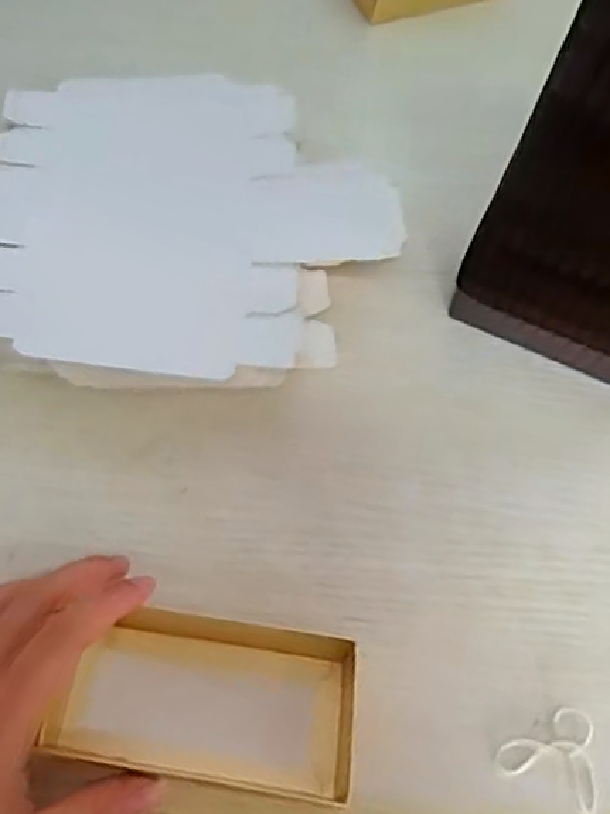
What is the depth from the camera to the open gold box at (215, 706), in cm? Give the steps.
Opposite edges: (41, 725), (352, 777)
Real size parallel to the image plane ≈ 12.6 cm
Apparent size = √((352 − 41)² + (777 − 725)²) = 315 px
Focal length ≈ 790 px
Distance from the camera = focal length × real size ÷ apparent size = 790 × 12.6 ÷ 315 = 31.6 cm
